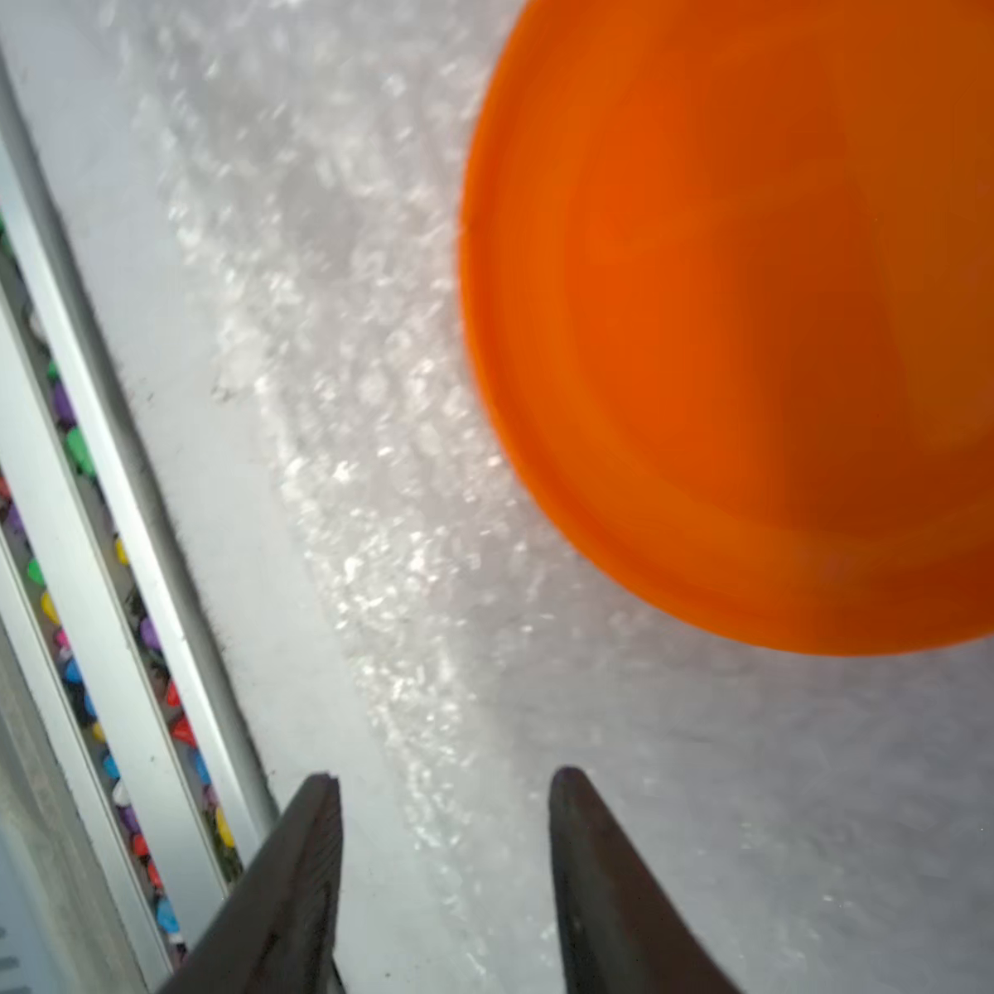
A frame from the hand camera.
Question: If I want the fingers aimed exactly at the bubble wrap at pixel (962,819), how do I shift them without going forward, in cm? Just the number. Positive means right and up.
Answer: +12.7, -3.9

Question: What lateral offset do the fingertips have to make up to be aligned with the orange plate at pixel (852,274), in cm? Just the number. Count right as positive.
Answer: +9.1

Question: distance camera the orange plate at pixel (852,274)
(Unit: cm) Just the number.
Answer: 12.3

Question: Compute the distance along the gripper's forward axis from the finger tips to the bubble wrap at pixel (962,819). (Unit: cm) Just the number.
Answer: 2.6

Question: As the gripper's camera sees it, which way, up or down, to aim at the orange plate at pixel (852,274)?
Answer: up

